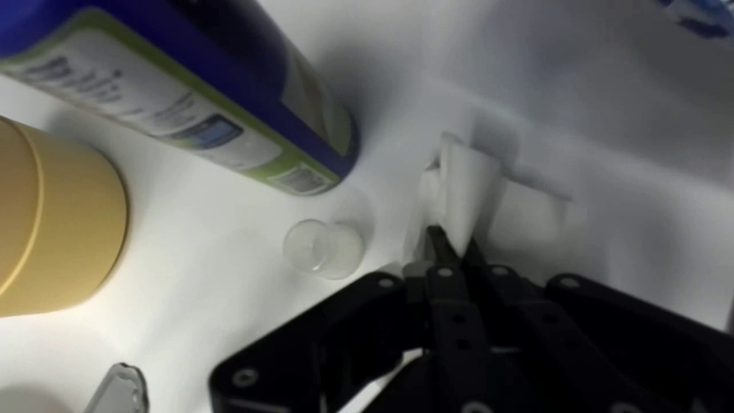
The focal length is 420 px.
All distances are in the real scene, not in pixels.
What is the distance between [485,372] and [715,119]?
0.491 feet

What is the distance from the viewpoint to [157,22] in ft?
0.269

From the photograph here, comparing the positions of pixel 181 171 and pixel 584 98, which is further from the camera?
pixel 181 171

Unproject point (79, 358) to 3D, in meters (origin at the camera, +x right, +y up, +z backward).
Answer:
(-0.153, -0.079, -0.221)

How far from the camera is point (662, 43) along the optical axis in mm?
168

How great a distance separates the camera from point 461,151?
0.168m

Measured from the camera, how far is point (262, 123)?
4.91 inches

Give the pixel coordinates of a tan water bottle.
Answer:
[57,218]

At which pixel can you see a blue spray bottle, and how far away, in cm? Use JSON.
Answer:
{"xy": [229, 109], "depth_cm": 11.1}

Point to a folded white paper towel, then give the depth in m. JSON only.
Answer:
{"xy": [465, 187], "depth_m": 0.167}

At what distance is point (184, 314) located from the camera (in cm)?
20.9

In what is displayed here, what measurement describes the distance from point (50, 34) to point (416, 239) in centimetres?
13.4

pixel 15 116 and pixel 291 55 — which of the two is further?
pixel 15 116

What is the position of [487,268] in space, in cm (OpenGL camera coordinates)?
(3.7, -1.9, -13.1)

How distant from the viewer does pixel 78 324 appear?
0.225m

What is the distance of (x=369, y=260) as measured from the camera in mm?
187

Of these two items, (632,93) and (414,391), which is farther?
(632,93)

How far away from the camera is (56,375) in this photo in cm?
22.4

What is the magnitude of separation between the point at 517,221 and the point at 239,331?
135 mm

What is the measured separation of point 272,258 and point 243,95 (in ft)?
0.342
